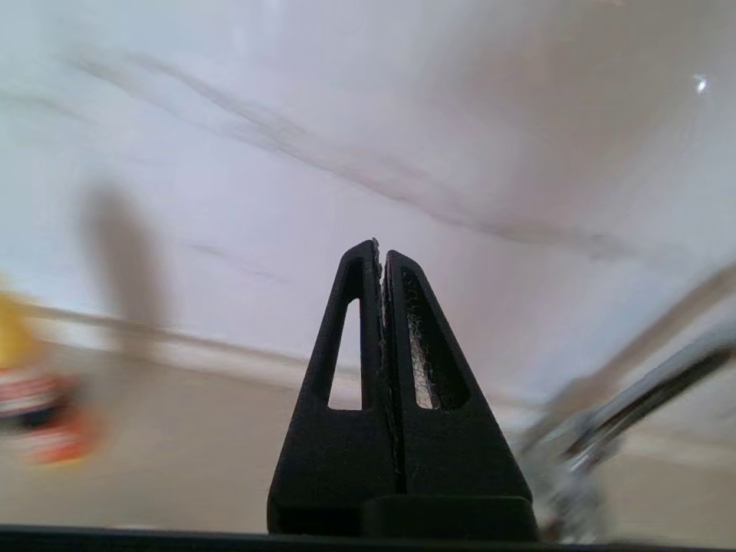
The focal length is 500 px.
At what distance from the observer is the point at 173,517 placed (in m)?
0.420

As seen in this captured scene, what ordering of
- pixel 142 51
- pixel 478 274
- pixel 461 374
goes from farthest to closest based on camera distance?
1. pixel 478 274
2. pixel 142 51
3. pixel 461 374

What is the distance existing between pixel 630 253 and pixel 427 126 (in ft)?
0.612

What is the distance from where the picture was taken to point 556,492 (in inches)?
20.21

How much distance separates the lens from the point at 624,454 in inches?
22.53

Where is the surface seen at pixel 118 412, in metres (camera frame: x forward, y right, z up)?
(0.467, -0.246, -0.135)

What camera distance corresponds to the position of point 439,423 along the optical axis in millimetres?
84

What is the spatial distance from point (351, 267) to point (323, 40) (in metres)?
0.210

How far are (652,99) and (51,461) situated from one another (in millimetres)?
534

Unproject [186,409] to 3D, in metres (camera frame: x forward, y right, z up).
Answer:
(0.488, -0.184, -0.135)

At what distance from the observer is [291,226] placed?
387 mm

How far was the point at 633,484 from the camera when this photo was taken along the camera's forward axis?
0.551 metres

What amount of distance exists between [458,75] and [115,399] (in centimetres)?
42.8

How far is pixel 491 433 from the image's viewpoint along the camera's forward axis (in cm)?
8.3

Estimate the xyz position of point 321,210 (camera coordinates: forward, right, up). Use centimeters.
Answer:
(37.4, -3.6, 4.9)

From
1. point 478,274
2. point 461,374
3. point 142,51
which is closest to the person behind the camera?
point 461,374

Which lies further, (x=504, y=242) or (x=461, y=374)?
(x=504, y=242)

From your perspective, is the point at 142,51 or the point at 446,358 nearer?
the point at 446,358

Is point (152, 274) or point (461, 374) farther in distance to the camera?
point (152, 274)

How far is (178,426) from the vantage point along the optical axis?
47.4cm

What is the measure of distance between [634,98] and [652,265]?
0.144 meters

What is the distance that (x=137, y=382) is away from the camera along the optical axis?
49.4 cm

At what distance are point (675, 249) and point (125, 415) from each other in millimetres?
495
